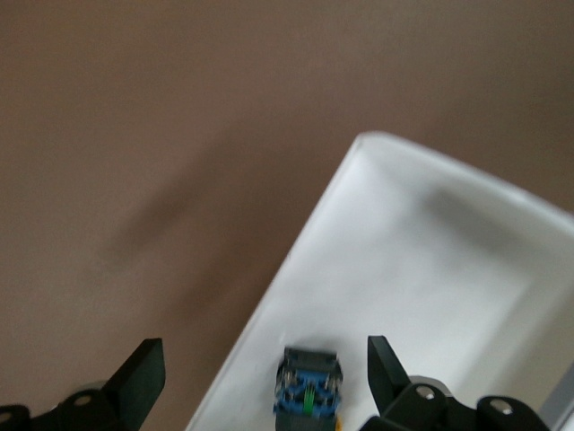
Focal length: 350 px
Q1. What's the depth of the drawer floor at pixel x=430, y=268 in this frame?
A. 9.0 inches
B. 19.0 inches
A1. A

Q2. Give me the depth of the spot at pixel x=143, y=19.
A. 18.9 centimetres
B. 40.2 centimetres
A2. B

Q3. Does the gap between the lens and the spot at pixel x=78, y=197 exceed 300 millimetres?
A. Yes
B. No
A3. A

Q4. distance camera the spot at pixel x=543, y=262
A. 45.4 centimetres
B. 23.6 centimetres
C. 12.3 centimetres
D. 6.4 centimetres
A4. B

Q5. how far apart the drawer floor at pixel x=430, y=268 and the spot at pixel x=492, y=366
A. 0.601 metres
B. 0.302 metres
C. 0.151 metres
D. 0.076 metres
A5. D

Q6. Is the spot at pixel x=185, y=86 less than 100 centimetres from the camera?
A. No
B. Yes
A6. B

